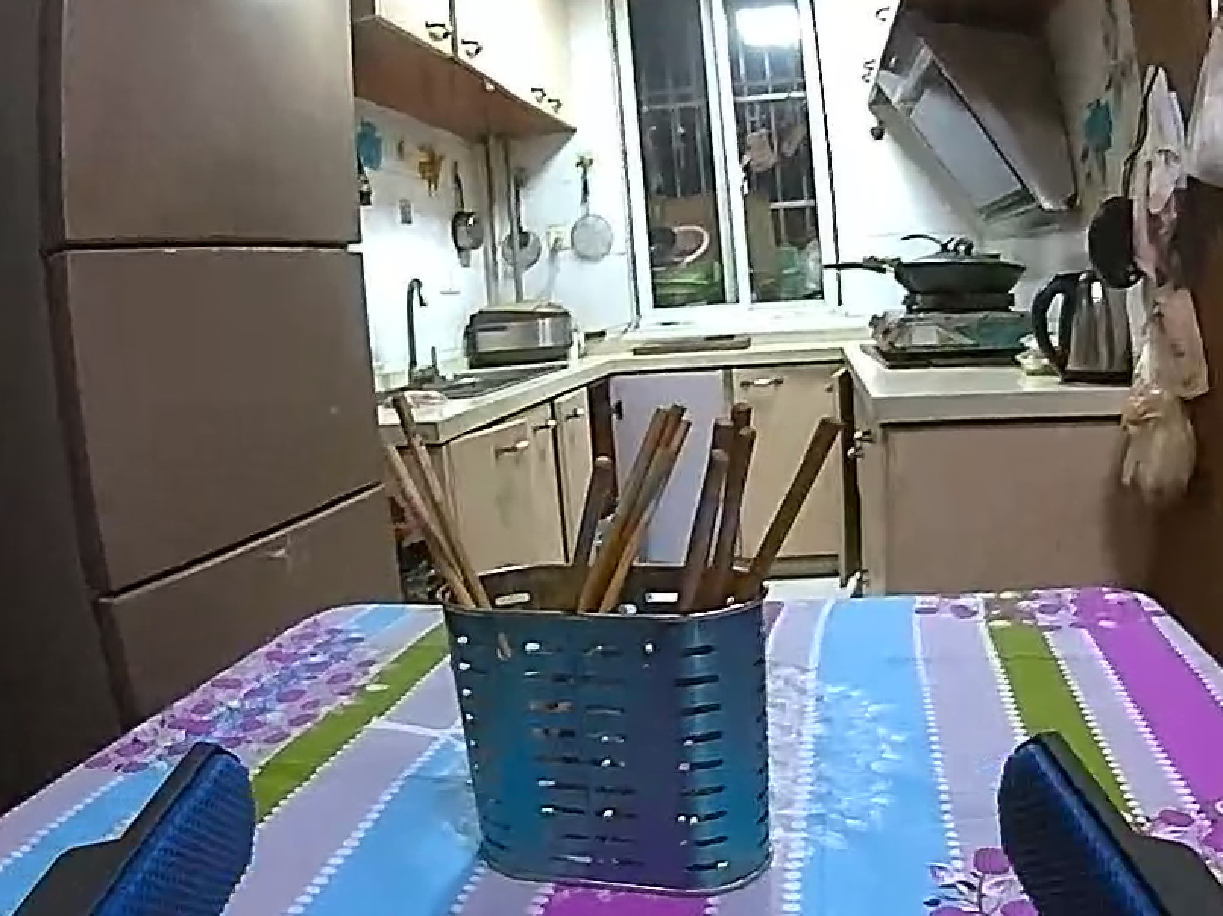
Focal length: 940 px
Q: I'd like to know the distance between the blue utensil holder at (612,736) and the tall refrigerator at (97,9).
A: Roughly 87 centimetres in a straight line.
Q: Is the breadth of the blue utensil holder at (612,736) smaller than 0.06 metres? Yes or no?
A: No
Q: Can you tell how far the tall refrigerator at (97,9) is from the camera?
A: Somewhere near 76 centimetres.
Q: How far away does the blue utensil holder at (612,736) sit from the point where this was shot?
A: 40 centimetres, roughly.
